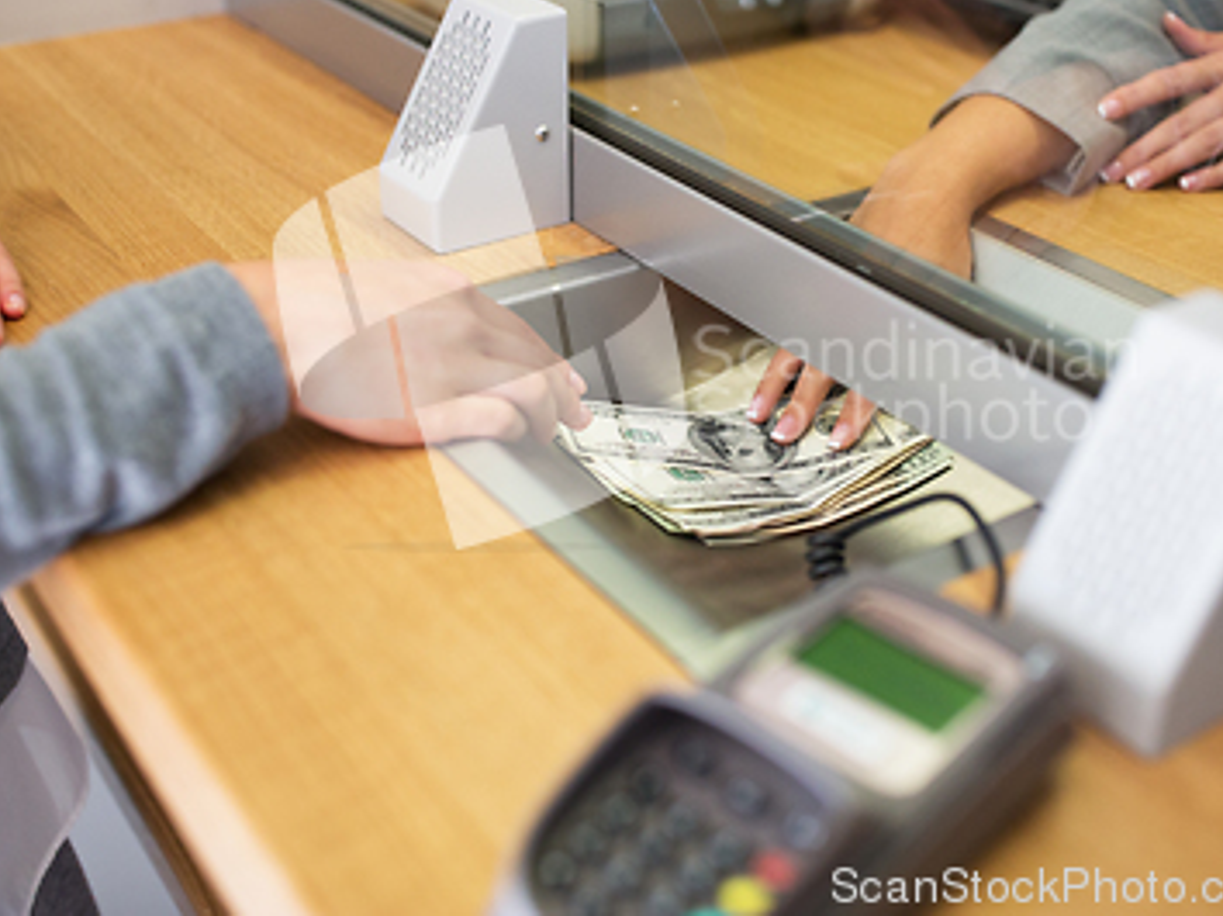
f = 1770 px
**Distance, the stack of dollar bills near (747, 468) to the green terminal screen near (889, 675) in metres?**
Roughly 0.238 m.

**the stack of dollar bills vs the green terminal screen, which is further away**
The stack of dollar bills is the farther one.

**Depth order question: does the spot at pixel (820, 254) come after the spot at pixel (1089, 734) going away from the camera?**
Yes

**Please determine how far apart the black cable near (837, 537) and the banknote near (723, 440) are. Answer in metres.**
Around 0.101 m, point to point.

**Find the distance between the spot at pixel (381, 381) and the camera. Answer in metres.**
Around 0.662 m.

**What distance separates the black cable from the camera in metres?**
Somewhere near 0.664 m.

